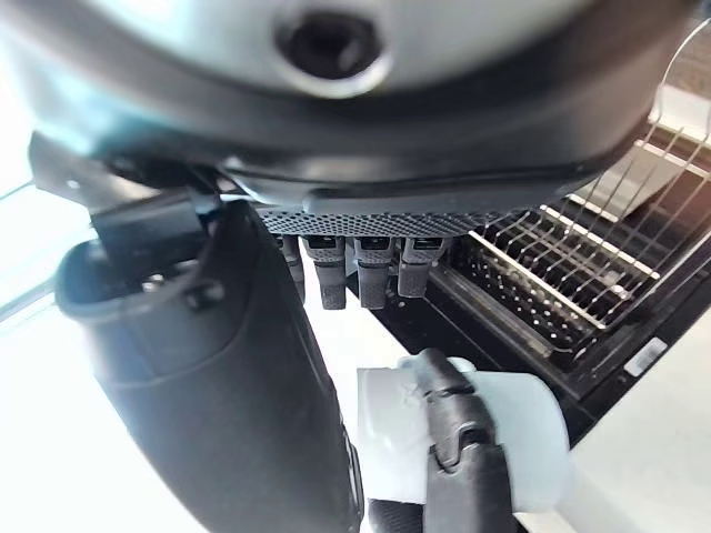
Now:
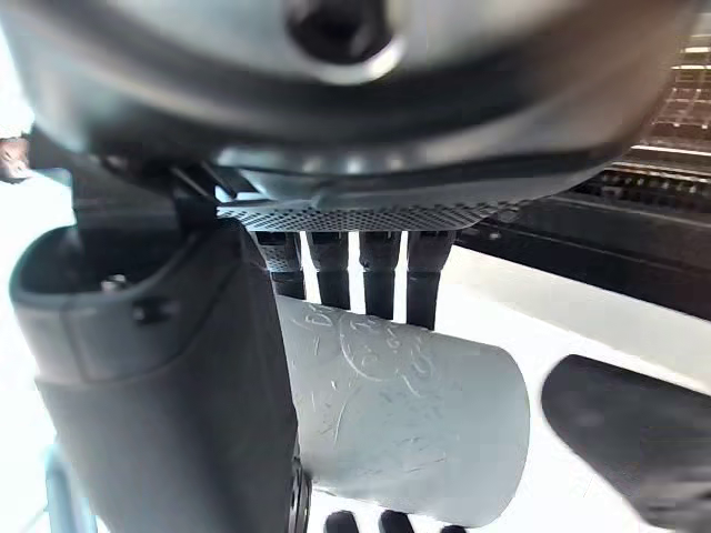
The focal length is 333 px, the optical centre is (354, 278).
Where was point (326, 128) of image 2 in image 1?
moved
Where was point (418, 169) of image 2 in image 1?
on the gripper
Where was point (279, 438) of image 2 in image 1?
on the gripper
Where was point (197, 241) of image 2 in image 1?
on the gripper
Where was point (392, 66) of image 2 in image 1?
moved
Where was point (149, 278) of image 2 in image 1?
on the gripper
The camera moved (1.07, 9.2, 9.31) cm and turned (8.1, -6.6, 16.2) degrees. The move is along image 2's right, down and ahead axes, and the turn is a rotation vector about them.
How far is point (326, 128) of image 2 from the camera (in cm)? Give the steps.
Same point in image 1: it moved, so can't triangulate
Depth by eye ≈ 5.0 cm
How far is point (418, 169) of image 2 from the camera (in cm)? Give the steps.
Same point in image 1: it moves with the camera, so can't triangulate
Depth by eye ≈ 5.7 cm
